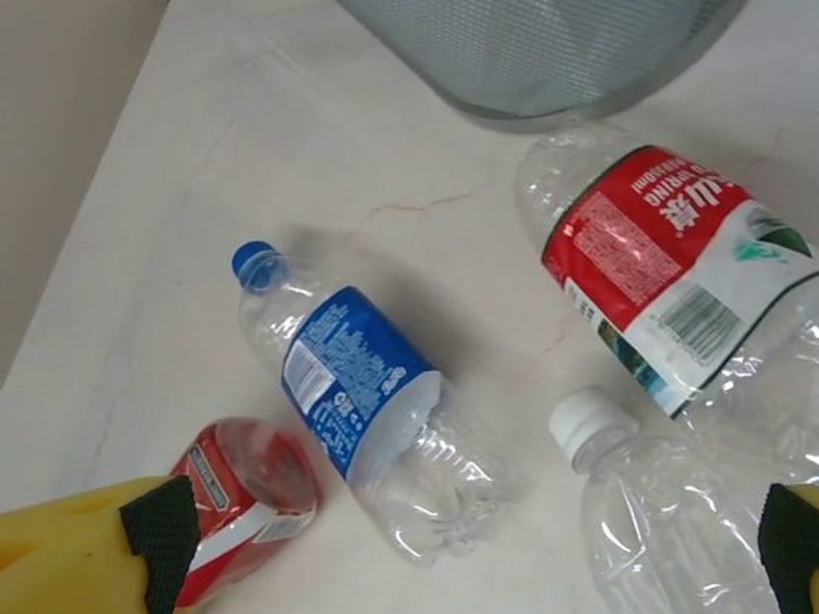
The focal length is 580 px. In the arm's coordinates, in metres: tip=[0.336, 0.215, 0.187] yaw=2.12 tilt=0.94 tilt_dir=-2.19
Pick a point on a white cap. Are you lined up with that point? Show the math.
White cap: pixel (589, 425)
Going straight down, the gripper lands at: (678, 521)
Offset right in the picture ~ -0.024 m
Offset up in the picture ~ 0.036 m
Picture right, in the arm's axes = (cos(yaw), sin(yaw)) = (cos(2.12), sin(2.12)) = (-0.522, 0.853)
Picture up, in the arm's axes = (-sin(yaw), cos(yaw)) = (-0.853, -0.522)
Move = offset right * picture right + offset up * picture up = -0.024 * (-0.522, 0.853) + 0.036 * (-0.853, -0.522) = (-0.018, -0.039) m
New position = tip + move = (0.336, 0.215) + (-0.018, -0.039) = (0.318, 0.176) m
Distance to move = sqrt((-0.018)**2 + (-0.039)**2) = 0.043 m
Lined up (within 0.02 m)? 0.043 >= 0.02, so no
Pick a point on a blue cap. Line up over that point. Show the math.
Blue cap: pixel (256, 265)
Going straight down, the gripper lands at: (678, 521)
Offset right in the picture ~ -0.220 m
Offset up in the picture ~ 0.144 m
Picture right, in the arm's axes = (cos(yaw), sin(yaw)) = (cos(2.12), sin(2.12)) = (-0.522, 0.853)
Picture up, in the arm's axes = (-sin(yaw), cos(yaw)) = (-0.853, -0.522)
Move = offset right * picture right + offset up * picture up = -0.220 * (-0.522, 0.853) + 0.144 * (-0.853, -0.522) = (-0.008, -0.263) m
New position = tip + move = (0.336, 0.215) + (-0.008, -0.263) = (0.328, -0.048) m
Distance to move = sqrt((-0.008)**2 + (-0.263)**2) = 0.263 m
Lined up already (within 0.02 m)? 0.263 >= 0.02, so no
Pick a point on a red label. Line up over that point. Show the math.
Red label: pixel (651, 249)
Going straight down, the gripper lands at: (678, 521)
Offset right in the picture ~ 0.009 m (measured parallel to the ground, though from here the point appears left of the landing spot)
Offset up in the picture ~ 0.101 m
Picture right, in the arm's axes = (cos(yaw), sin(yaw)) = (cos(2.12), sin(2.12)) = (-0.522, 0.853)
Picture up, in the arm's axes = (-sin(yaw), cos(yaw)) = (-0.853, -0.522)
Move = offset right * picture right + offset up * picture up = 0.009 * (-0.522, 0.853) + 0.101 * (-0.853, -0.522) = (-0.091, -0.045) m
New position = tip + move = (0.336, 0.215) + (-0.091, -0.045) = (0.245, 0.170) m
Distance to move = sqrt((-0.091)**2 + (-0.045)**2) = 0.102 m
Lined up already (within 0.02 m)? 0.102 >= 0.02, so no
